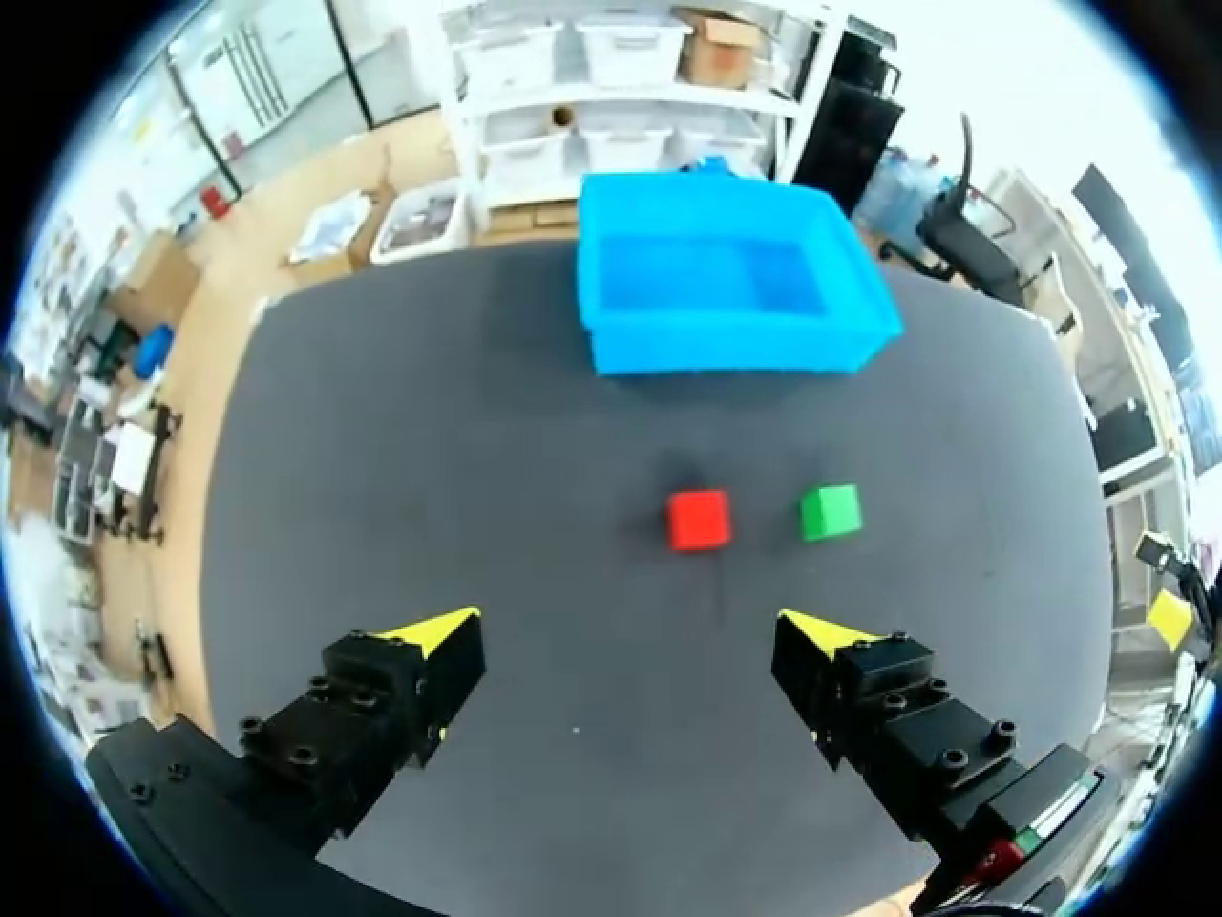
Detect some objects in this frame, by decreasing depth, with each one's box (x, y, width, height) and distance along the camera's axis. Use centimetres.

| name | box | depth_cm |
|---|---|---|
| cardboard box | [489, 204, 46, 29] | 129.6 |
| cardboard box | [535, 201, 44, 26] | 127.9 |
| white plastic bin | [370, 178, 100, 86] | 113.7 |
| white plastic bin | [672, 107, 94, 65] | 104.1 |
| cardboard box | [284, 181, 113, 106] | 100.4 |
| white plastic bin | [577, 103, 97, 69] | 98.2 |
| white plastic bin | [481, 109, 90, 78] | 97.8 |
| blue plastic bin | [579, 174, 322, 200] | 31.9 |
| green cube | [800, 485, 63, 58] | 23.5 |
| red cube | [668, 489, 63, 63] | 23.1 |

